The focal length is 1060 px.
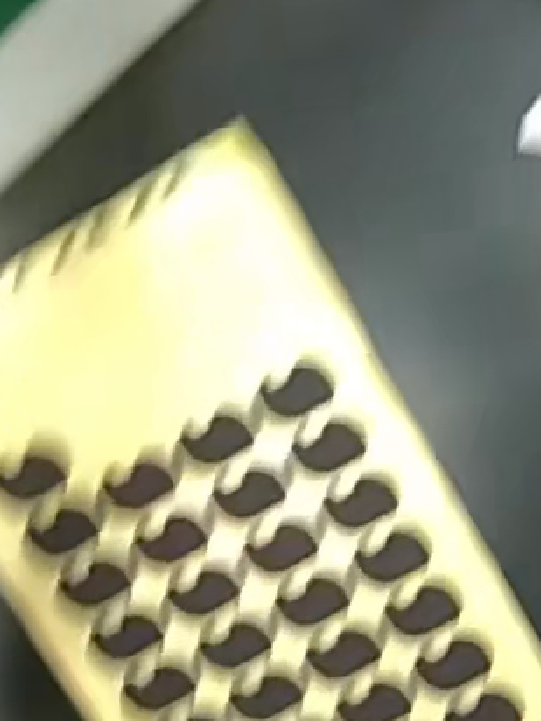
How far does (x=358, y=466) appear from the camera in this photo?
0.363 m

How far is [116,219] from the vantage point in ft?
1.220

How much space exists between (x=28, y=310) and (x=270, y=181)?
0.308ft

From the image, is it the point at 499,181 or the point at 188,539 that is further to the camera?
the point at 499,181

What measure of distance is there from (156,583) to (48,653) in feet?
0.159

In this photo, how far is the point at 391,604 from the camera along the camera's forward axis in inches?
14.29

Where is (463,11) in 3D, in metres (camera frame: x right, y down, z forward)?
(0.094, -0.168, 0.539)

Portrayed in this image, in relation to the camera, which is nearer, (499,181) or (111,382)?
(111,382)

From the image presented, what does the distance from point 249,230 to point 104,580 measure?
5.24 inches

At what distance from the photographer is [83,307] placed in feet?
1.233

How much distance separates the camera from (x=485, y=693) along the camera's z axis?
1.169ft

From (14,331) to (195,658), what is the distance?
130 millimetres

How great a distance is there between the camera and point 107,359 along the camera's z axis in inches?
14.80

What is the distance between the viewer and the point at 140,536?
37.6 cm

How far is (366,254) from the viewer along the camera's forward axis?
590 millimetres

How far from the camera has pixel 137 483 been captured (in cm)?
37.5

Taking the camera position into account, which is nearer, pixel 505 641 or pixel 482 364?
pixel 505 641

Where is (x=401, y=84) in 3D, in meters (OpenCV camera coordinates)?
(0.067, -0.138, 0.559)

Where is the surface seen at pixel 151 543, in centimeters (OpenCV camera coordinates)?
(-4.2, 6.5, 37.5)

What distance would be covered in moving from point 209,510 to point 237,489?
0.49 inches
